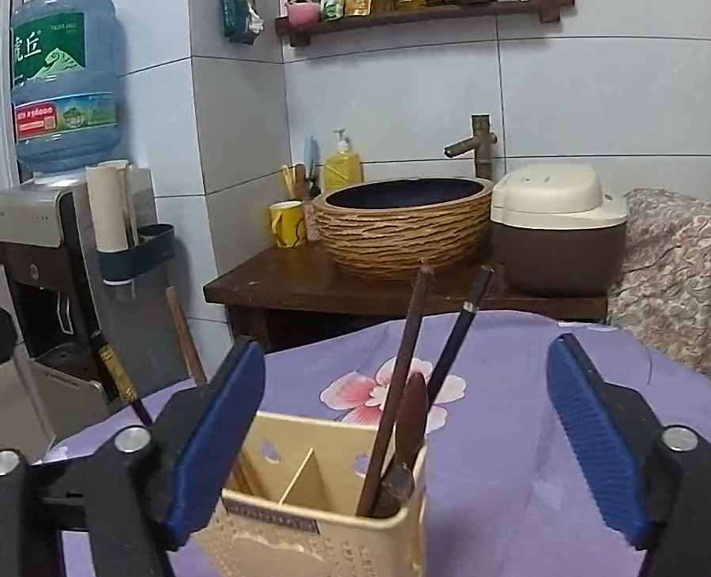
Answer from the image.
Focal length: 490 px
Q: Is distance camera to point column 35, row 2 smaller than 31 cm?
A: no
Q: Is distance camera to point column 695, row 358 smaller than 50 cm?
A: no
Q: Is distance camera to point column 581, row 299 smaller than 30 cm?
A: no
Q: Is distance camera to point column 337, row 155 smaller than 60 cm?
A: no
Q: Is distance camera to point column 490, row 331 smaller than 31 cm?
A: no
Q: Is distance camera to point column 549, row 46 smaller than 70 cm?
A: no
